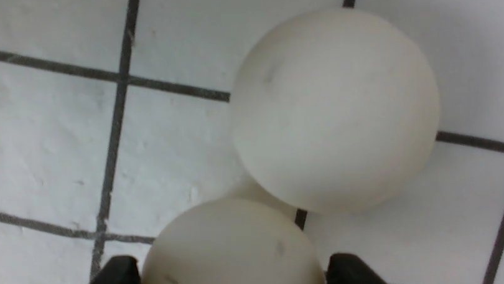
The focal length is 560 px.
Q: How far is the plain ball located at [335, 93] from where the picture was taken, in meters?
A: around 0.098 meters
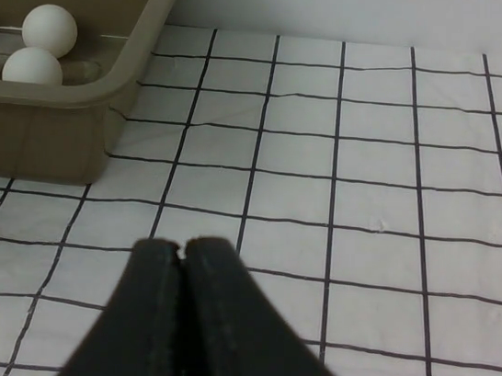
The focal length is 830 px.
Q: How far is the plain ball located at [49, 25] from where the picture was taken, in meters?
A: around 0.593 meters
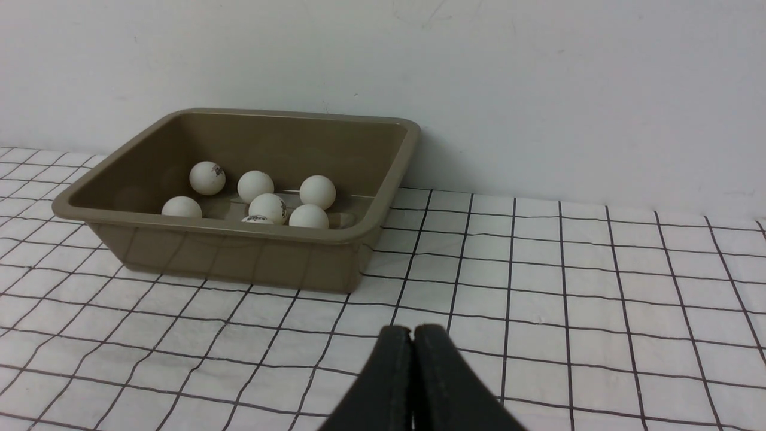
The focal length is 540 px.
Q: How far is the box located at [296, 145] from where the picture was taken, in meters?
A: around 0.622 meters
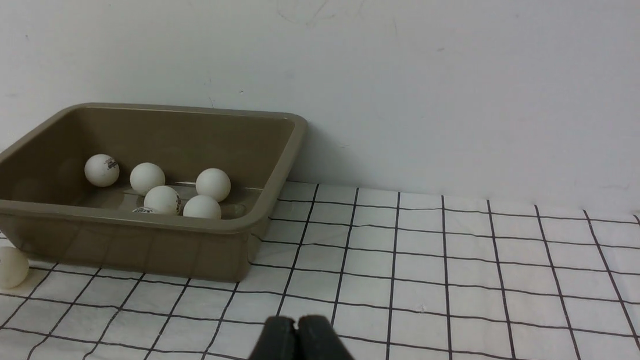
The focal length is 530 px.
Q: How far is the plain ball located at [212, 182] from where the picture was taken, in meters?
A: around 0.593 meters
